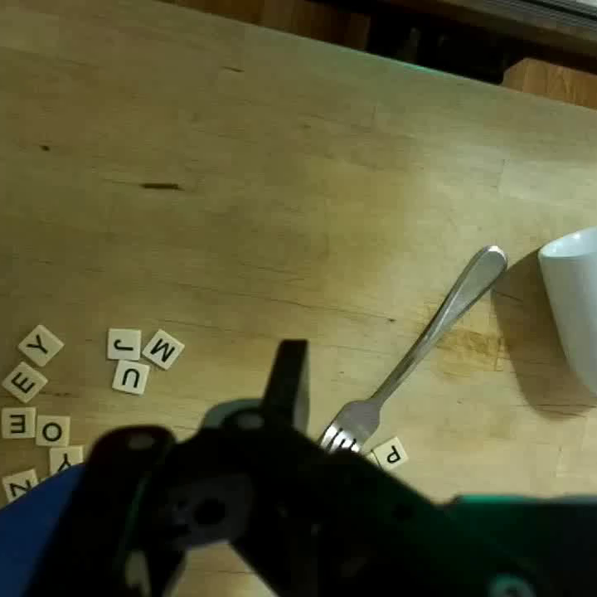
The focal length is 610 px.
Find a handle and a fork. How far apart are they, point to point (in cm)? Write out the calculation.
Handle: at (485, 268), depth ≈ 40.3 cm
Fork: at (356, 421), depth ≈ 40.0 cm
Gap across the image ≈ 13.2 cm
Depth gap = 40.3 - 40.0 = 0.3 cm
Straight-line distance = √(gap across the image² + depth gap²) = √(13.2² + 0.3²) = 13.2 cm
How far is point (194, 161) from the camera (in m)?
0.366
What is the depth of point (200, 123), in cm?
36.4
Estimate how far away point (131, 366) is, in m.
0.373
